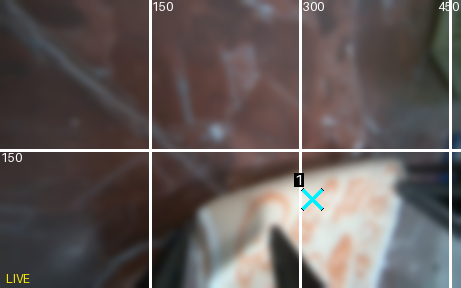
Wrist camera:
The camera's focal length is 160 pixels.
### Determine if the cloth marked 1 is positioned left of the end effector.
nope

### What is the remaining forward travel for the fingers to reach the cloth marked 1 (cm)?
approximately 3.6 centimeters

